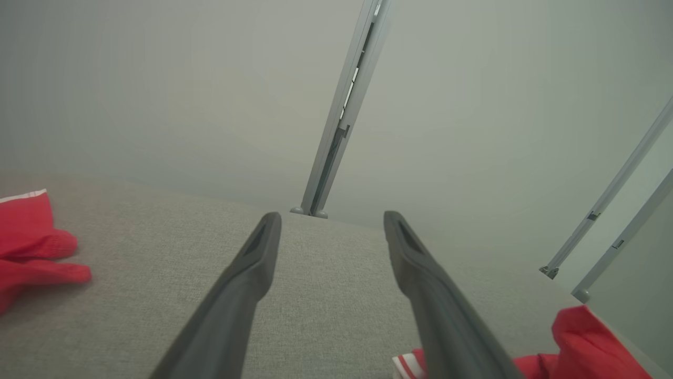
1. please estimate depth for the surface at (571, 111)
29.4 in
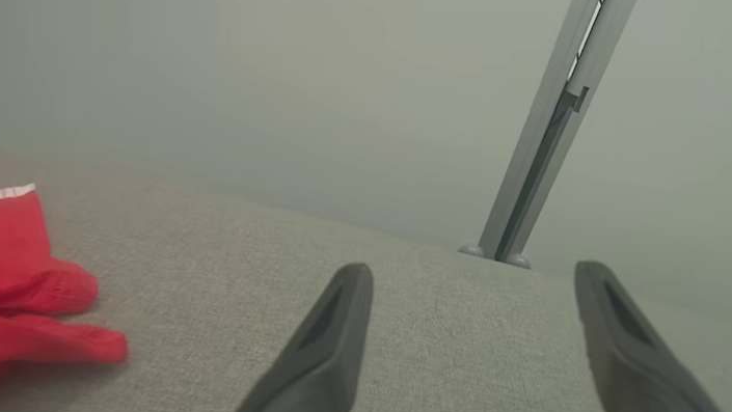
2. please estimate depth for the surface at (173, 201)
16.2 in
